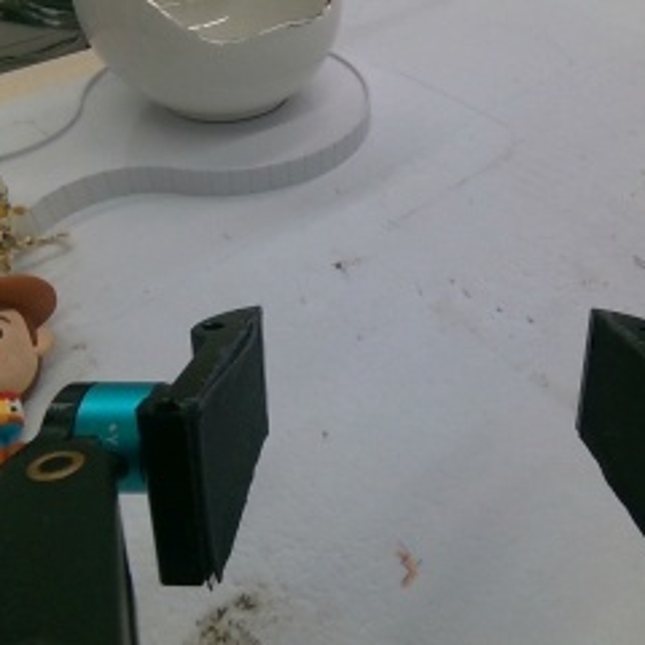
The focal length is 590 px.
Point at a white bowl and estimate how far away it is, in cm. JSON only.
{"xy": [216, 57], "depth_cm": 27.1}
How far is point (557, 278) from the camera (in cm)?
27.2
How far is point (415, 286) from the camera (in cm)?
26.3
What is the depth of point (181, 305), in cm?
24.7
